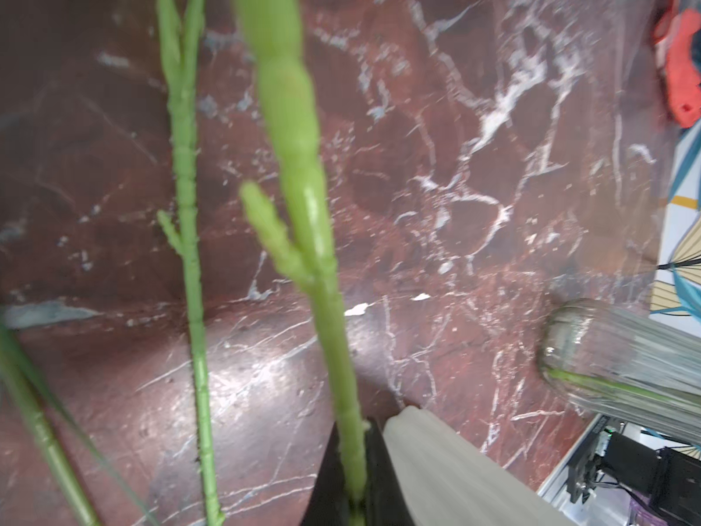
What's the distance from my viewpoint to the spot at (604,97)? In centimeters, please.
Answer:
30.4 centimeters
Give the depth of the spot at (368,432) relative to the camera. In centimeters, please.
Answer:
8.5 centimeters
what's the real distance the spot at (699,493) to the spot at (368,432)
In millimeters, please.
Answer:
547 millimeters
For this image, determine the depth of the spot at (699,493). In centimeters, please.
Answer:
35.3 centimeters
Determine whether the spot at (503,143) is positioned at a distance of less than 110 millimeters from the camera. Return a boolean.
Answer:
false
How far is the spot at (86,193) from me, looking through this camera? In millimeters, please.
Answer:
95 millimeters
